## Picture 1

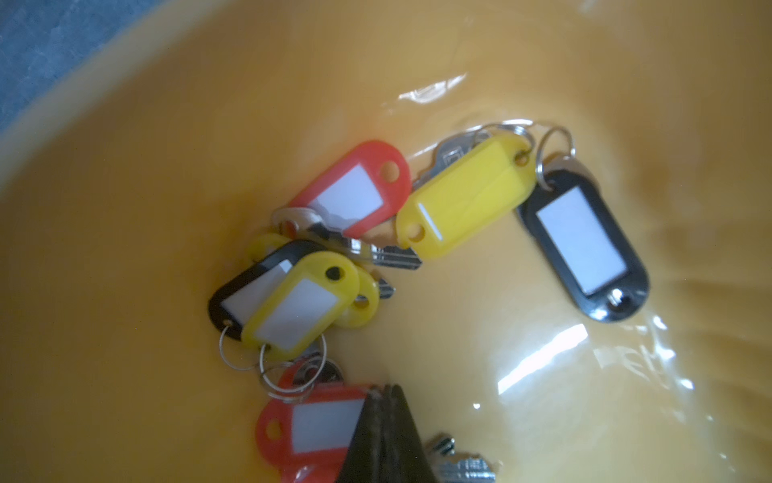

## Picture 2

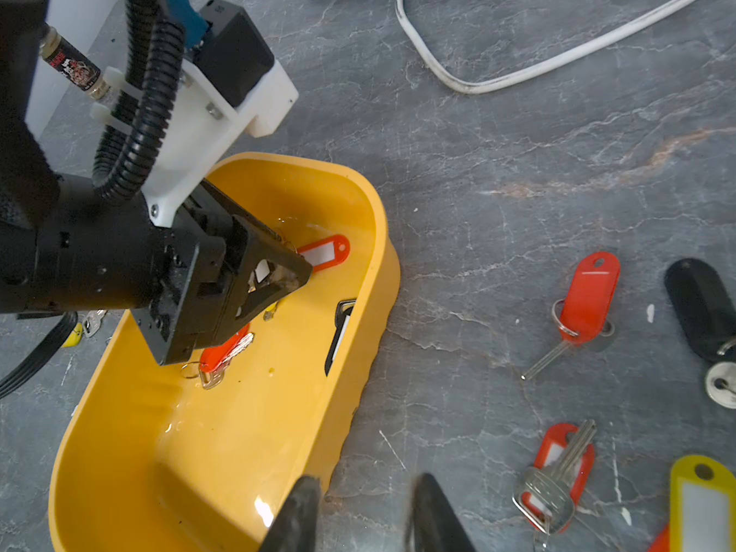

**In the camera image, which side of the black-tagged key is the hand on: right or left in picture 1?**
left

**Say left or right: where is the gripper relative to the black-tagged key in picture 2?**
left

